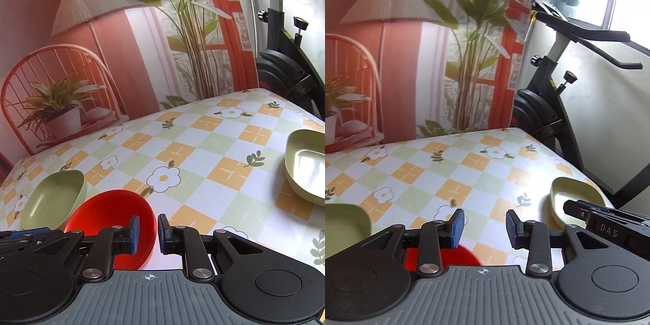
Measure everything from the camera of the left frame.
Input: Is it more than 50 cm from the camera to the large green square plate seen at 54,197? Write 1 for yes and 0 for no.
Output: 0
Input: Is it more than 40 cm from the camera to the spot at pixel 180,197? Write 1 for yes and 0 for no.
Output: 0
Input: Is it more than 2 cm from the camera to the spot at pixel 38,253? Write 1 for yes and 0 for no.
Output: 1
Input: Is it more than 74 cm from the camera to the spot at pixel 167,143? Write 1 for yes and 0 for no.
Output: 0
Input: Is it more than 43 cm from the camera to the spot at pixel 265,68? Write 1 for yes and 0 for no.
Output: 1
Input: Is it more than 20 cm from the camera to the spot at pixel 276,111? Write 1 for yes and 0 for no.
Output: 1
